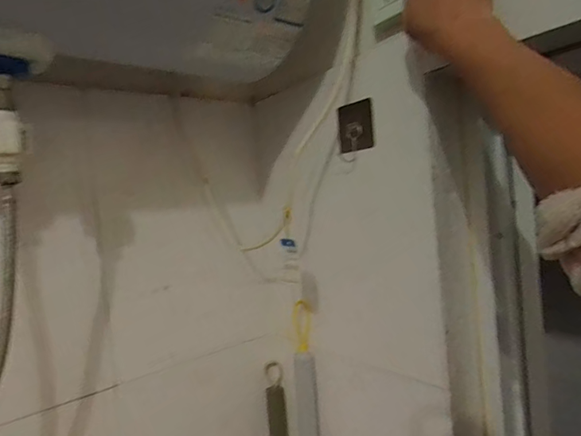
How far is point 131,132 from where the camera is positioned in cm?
64.4

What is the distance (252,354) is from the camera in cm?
80.0

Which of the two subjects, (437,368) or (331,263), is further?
(331,263)

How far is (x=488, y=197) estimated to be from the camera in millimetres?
547

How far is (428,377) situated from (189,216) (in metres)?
0.445

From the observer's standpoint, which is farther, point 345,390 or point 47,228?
point 345,390

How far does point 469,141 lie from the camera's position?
54.3 cm

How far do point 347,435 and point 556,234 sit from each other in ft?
1.739

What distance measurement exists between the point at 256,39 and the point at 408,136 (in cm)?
22.5

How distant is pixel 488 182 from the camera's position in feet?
1.802

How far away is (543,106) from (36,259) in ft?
2.022

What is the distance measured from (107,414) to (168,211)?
324mm

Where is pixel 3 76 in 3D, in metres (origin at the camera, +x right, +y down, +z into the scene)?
(-0.299, -0.147, 0.425)

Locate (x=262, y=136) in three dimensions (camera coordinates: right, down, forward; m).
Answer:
(-0.052, -0.156, 0.776)

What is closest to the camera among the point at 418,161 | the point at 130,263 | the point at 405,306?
the point at 418,161

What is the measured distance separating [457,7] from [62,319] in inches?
24.62

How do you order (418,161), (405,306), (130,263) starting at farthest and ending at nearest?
(130,263), (405,306), (418,161)

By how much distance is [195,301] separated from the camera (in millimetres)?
725

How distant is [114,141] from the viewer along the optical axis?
24.53 inches

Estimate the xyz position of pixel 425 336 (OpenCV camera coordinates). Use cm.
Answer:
(17.8, 15.7, 53.9)

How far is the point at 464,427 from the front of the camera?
1.911 feet

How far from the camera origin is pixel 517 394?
0.570 metres
